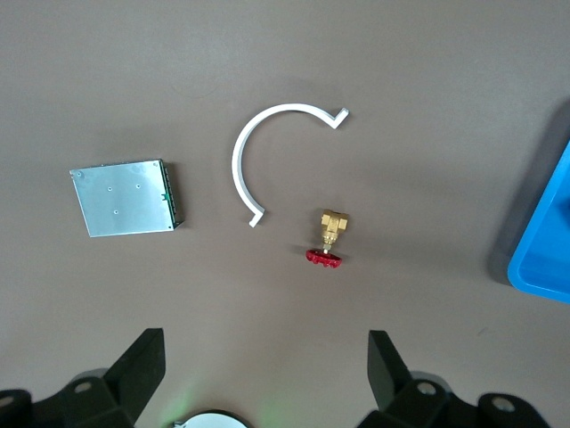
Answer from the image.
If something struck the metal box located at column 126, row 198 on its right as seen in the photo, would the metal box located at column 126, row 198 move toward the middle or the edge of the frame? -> the edge
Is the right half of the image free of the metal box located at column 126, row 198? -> yes
